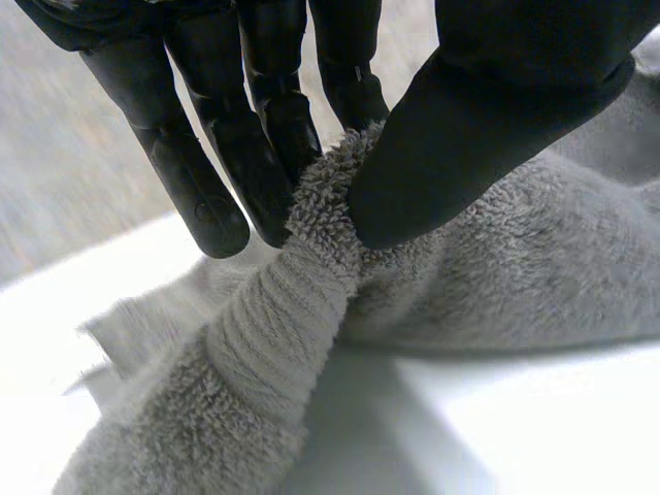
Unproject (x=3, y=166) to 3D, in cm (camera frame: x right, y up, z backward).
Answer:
(-43.7, 11.3, -53.6)

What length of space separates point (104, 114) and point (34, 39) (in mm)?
112

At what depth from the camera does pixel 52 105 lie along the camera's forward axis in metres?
0.535

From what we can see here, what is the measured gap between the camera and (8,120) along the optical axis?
52.4 cm

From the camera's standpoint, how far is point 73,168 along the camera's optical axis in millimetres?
564

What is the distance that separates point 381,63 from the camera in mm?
675

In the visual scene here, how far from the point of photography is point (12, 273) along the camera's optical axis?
57.4 centimetres

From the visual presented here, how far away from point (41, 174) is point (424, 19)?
639 millimetres

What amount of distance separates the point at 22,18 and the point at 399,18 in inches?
20.95

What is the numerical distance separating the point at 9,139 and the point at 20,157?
2.4 centimetres

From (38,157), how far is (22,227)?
10.2 cm

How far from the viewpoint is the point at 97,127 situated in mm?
560

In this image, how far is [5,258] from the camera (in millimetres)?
566

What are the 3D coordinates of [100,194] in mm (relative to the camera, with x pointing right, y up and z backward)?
(-335, 82, -585)

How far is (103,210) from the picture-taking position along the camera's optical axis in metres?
0.591

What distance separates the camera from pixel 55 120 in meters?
0.541

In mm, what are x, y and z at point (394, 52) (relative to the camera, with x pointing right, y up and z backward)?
(107, 335, -678)
